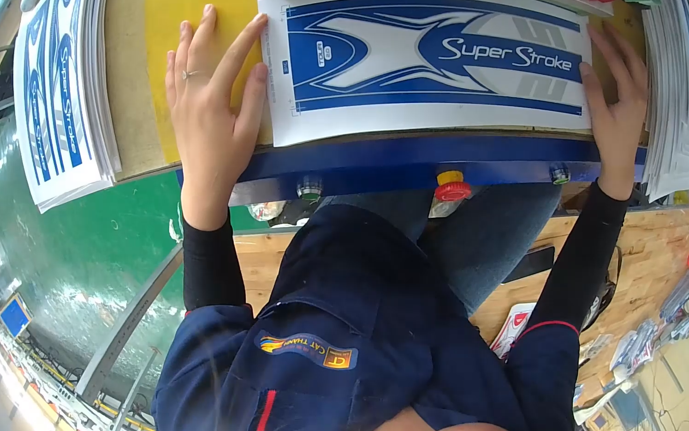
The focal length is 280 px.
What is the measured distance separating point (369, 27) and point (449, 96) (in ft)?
0.281

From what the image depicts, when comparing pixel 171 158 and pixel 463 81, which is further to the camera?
pixel 171 158

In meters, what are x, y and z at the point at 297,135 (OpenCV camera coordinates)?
(-0.040, -0.066, 0.227)

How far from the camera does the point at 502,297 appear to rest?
0.653 metres

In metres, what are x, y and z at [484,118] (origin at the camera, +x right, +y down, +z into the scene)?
(0.118, -0.084, 0.211)

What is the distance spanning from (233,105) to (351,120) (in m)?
0.097

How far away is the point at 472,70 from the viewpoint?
192 millimetres

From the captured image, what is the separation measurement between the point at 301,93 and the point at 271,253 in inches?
18.29

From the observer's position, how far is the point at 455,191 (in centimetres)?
28.7

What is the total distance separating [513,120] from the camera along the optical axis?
20.9cm

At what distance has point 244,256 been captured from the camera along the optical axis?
2.052 ft

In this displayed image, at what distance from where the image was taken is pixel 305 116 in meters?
0.221

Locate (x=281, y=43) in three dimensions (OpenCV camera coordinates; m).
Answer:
(-0.052, -0.138, 0.194)

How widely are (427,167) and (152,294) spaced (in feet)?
1.822

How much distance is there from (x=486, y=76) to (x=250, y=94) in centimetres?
19.1

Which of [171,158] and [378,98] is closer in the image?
[378,98]

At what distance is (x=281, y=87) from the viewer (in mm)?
211

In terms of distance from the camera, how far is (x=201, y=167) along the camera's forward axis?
0.687 ft

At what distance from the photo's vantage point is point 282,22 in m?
0.186

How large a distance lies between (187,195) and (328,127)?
139mm
